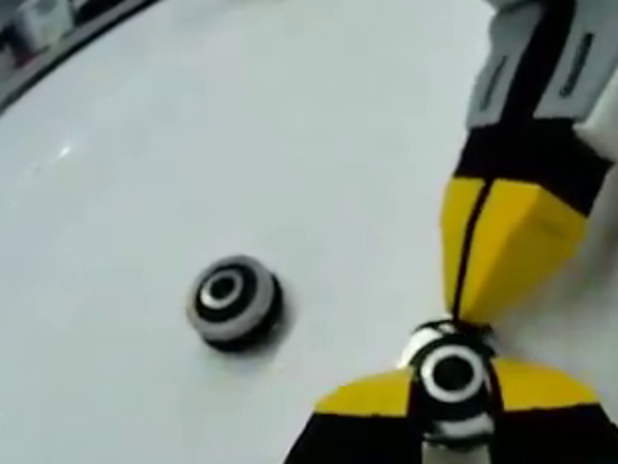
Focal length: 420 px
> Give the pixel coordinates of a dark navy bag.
I don't see the dark navy bag anywhere in the frame.
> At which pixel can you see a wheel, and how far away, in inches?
<455, 375>, 4.7 inches
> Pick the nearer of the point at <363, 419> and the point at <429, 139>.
the point at <363, 419>
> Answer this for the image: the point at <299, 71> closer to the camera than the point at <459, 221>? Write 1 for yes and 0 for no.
0
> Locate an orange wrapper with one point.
I can't tell, because I don't see any orange wrapper.
